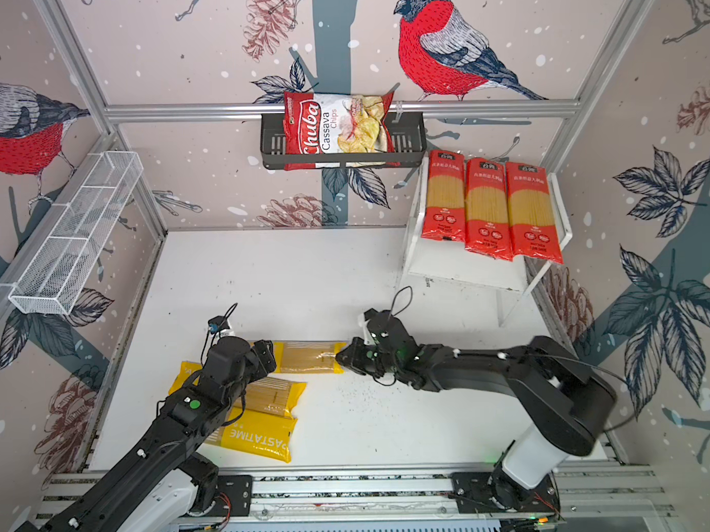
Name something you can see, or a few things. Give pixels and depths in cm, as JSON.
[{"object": "red cassava chips bag", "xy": [312, 122], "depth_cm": 88.5}, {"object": "white two-tier shelf", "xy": [513, 279], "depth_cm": 90.1}, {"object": "white wire mesh basket", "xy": [47, 284], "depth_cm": 70.7}]
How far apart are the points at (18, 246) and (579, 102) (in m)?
1.295
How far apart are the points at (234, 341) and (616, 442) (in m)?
0.899
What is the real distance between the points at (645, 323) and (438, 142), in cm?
64.1
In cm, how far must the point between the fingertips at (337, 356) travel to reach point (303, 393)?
11.5
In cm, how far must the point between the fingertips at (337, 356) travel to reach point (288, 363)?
11.9
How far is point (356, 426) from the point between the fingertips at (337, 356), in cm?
15.8
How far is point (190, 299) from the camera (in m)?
1.087
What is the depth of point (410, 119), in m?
0.946
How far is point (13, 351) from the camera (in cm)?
68.8
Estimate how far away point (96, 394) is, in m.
0.930
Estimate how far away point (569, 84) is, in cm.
91.6
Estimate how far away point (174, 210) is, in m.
1.227
